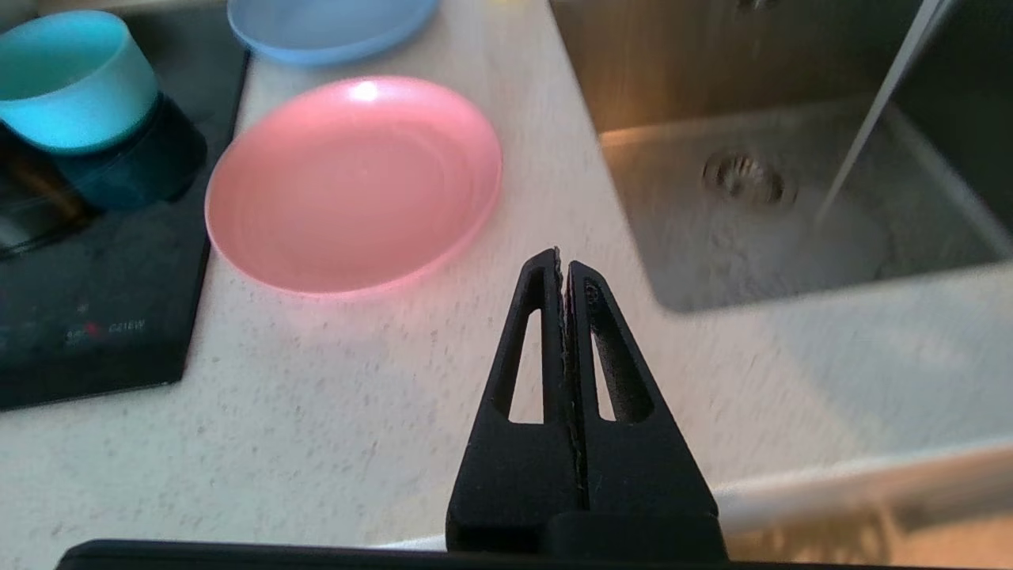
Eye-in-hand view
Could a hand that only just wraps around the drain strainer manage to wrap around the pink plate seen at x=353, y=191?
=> no
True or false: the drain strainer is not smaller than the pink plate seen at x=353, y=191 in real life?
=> false
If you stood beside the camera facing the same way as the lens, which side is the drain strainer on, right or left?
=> right
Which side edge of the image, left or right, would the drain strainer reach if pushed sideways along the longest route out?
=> left
